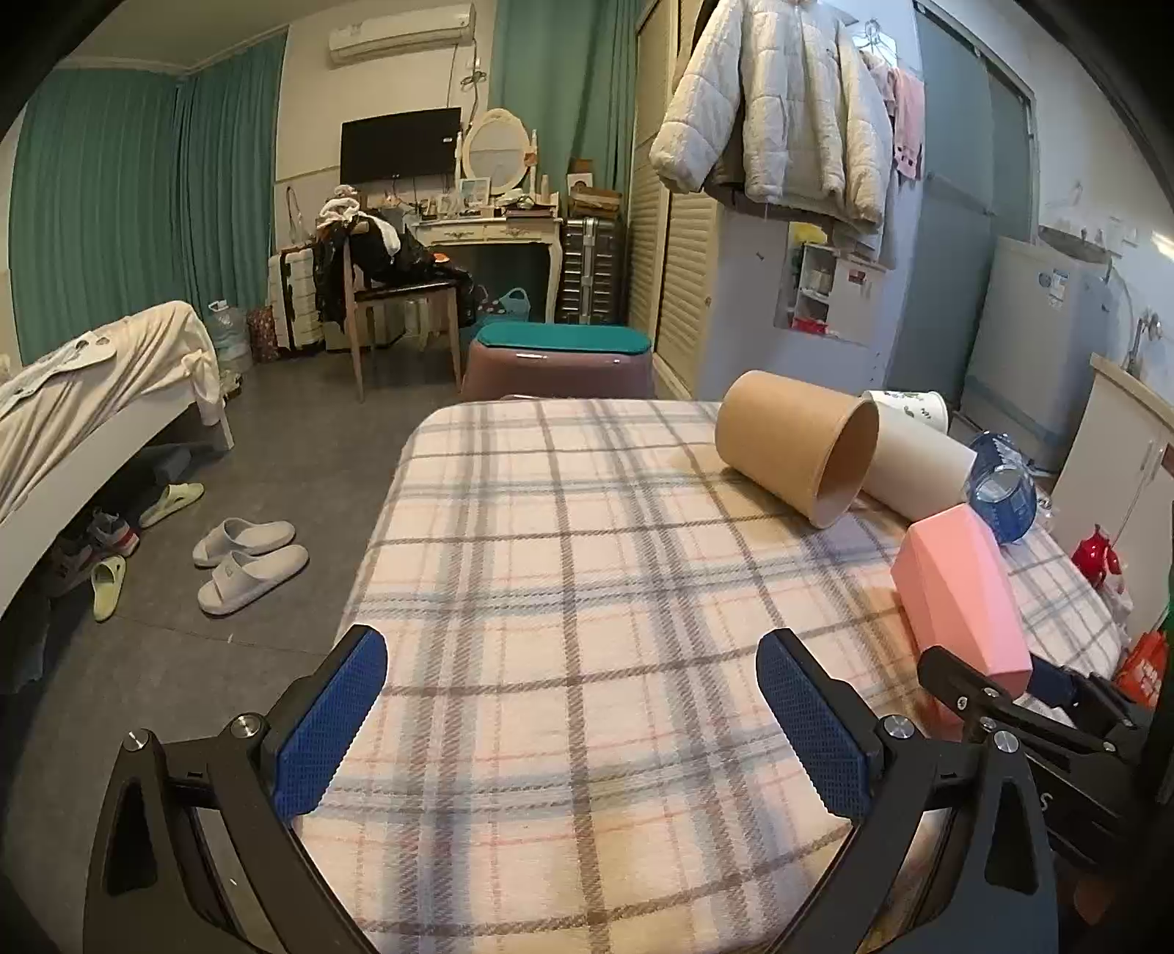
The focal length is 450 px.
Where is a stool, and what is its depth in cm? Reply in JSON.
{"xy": [562, 360], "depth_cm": 68.7}
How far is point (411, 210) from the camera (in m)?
2.094
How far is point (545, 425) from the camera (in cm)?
35.1
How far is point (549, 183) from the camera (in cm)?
206.4
